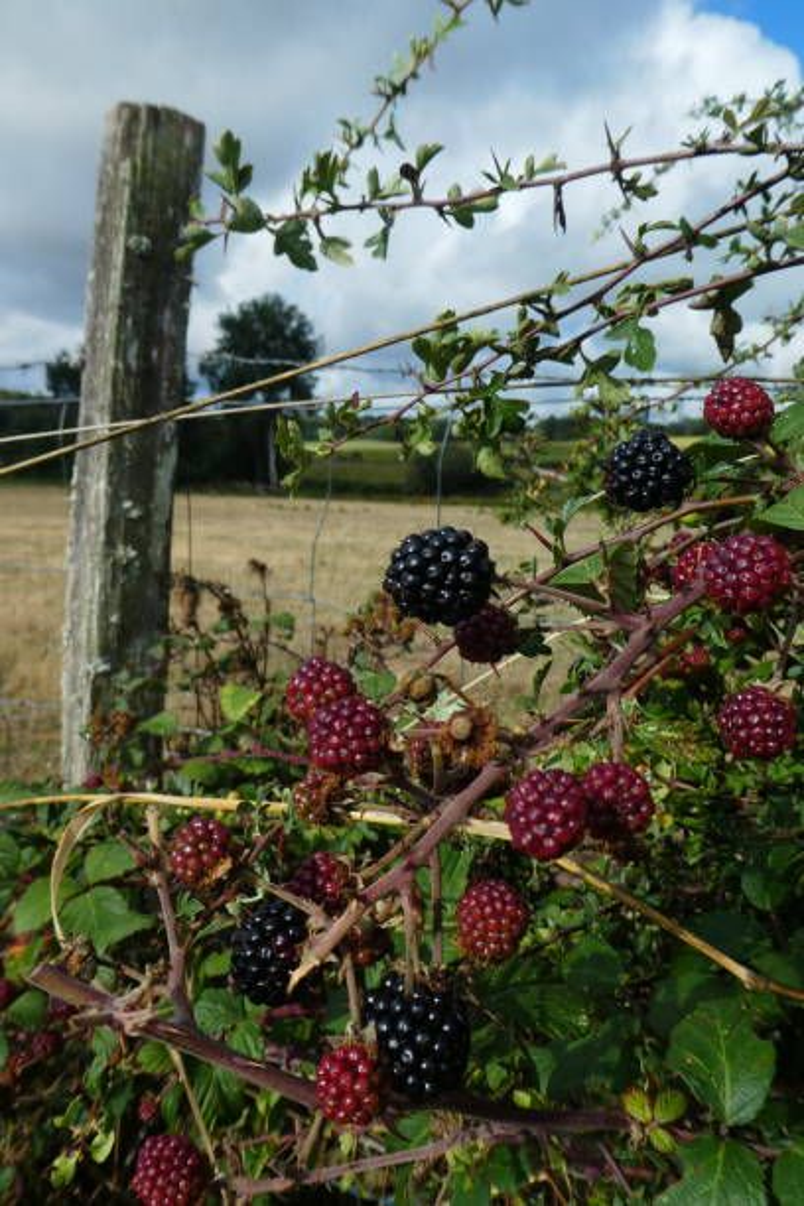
* **shallower of the ripe black blackberry at column 418, row 1037 and the green leaf at column 724, row 1063:** ripe black blackberry
* **the green leaf at column 724, row 1063 physical width (m):** 0.026
* **width across the ripe black blackberry at column 418, row 1037 (m):** 0.018
* **the thorny stem at column 170, row 927 depth (from camera) (m):** 0.301
